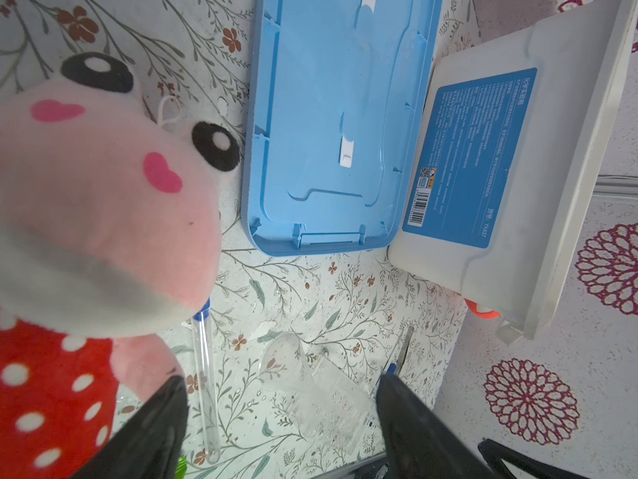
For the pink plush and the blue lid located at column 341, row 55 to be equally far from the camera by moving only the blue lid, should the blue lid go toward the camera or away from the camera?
Toward the camera.
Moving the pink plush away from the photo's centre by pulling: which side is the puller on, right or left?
Left.
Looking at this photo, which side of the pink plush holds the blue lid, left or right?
Right.
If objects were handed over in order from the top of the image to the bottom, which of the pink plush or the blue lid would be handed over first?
The blue lid.
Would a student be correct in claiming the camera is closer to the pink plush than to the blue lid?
Yes.
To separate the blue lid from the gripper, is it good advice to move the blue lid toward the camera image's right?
Yes.
